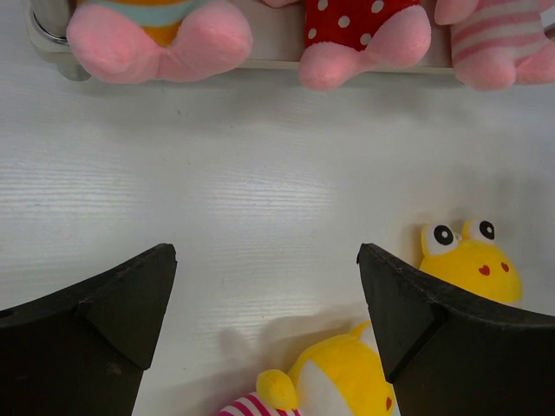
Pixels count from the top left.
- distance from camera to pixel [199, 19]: 16.5 centimeters
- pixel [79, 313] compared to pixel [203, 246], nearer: pixel [79, 313]
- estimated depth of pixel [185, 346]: 29.4 centimeters
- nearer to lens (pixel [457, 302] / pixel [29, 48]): pixel [457, 302]
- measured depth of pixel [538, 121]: 52.9 centimeters
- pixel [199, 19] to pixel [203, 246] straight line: 18.9 centimeters
